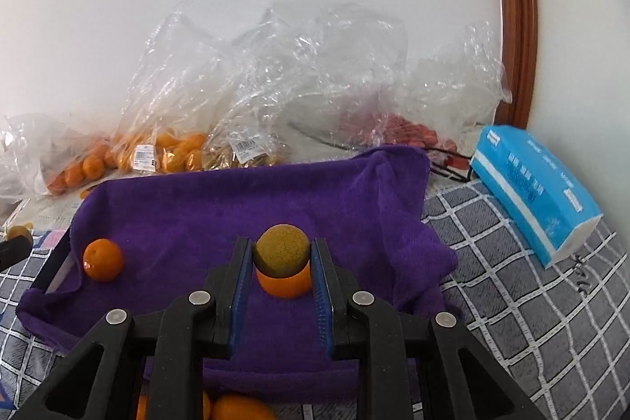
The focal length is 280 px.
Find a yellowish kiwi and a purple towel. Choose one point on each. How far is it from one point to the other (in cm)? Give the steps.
Yellowish kiwi: at (282, 251), depth: about 11.1 cm
Purple towel: at (178, 225), depth: about 26.7 cm
Gap in the image plane: about 10.9 cm
Depth gap = 26.7 - 11.1 = 15.6 cm
Distance = sqrt(gap in the image plane^2 + depth gap^2) = sqrt(10.9^2 + 15.6^2) = 19.0 cm
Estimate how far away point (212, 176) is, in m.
0.29
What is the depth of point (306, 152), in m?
0.32
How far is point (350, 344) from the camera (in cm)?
6.3
